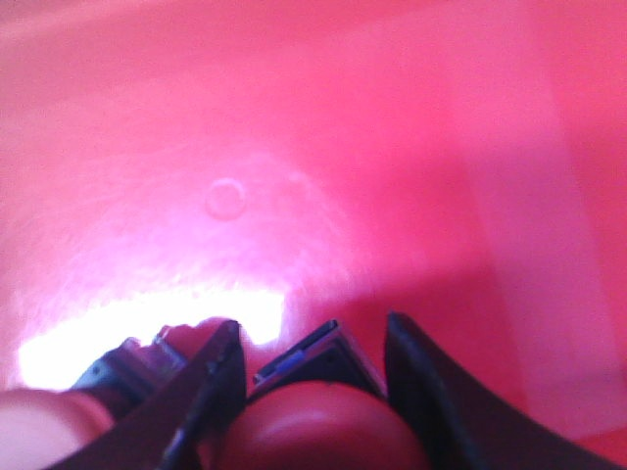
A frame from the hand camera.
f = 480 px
Give me the depth of point (x=567, y=197).
17.6 centimeters.

How far back from the lens is point (x=573, y=441)?
16.4 centimeters.

Depth reading at point (x=26, y=381)?
17.9 centimeters.

What depth would a depth sensor at the camera report for point (x=396, y=68)?
18.2 centimeters.

If I'm looking through this camera, how far away is point (x=29, y=287)?
18.3 centimeters.

Compute the depth of point (x=72, y=172) in camera coordinates.
18.5 centimeters.

Tell me the distance between the camera and point (x=262, y=303).
17.7 centimeters.

Work out how far point (x=72, y=172) is from point (x=396, y=68).
12.9 centimeters.

